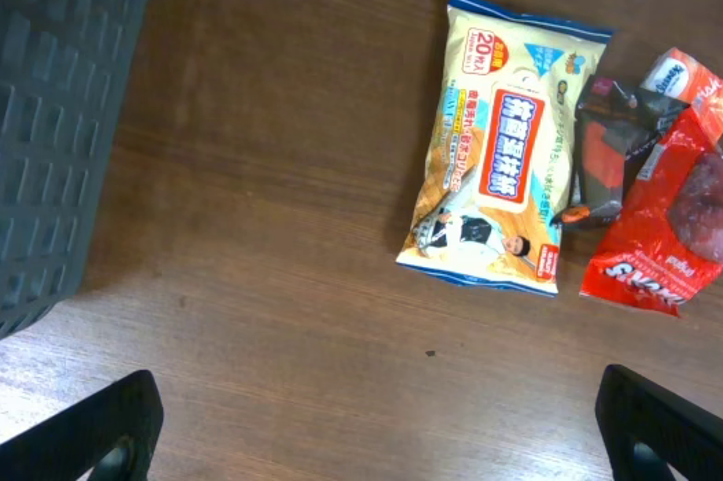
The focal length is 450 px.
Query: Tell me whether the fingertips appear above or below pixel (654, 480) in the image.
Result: Above
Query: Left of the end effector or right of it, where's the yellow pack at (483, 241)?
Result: Right
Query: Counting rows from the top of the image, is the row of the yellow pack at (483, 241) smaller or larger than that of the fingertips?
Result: Smaller
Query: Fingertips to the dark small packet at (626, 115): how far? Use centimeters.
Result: 35.4 cm
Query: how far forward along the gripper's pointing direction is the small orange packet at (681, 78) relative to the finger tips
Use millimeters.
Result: 306 mm
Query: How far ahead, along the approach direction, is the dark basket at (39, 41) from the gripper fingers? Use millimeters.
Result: 202 mm
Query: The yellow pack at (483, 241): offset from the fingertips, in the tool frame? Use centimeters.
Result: Right 7.9 cm; down 8.6 cm; forward 24.1 cm
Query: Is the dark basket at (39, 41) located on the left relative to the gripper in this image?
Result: Yes
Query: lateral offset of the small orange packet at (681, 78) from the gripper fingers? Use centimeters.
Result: Right 24.1 cm
